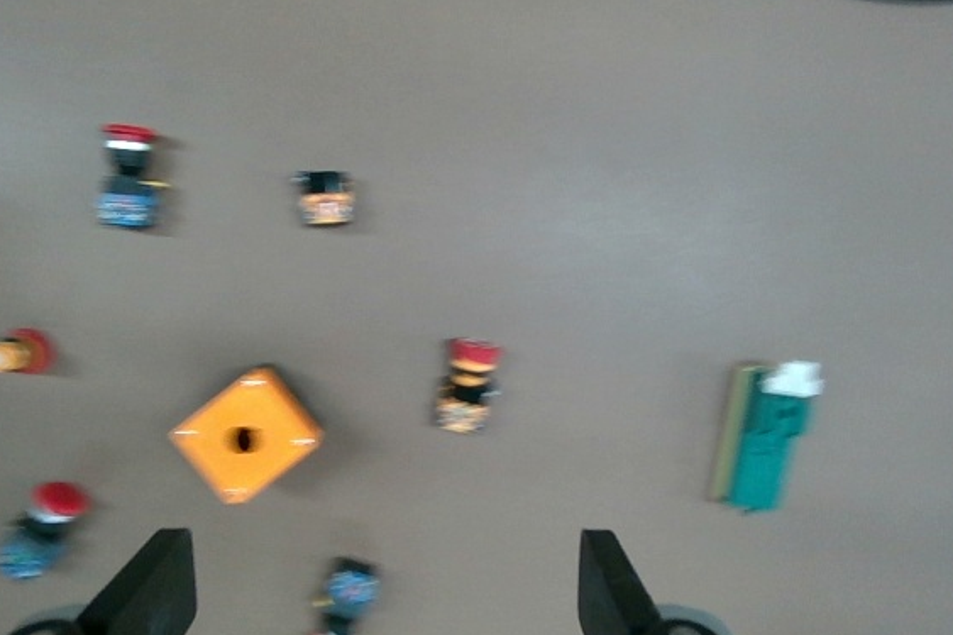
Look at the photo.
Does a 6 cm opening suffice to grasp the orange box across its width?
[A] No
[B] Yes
A
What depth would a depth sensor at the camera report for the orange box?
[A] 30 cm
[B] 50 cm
B
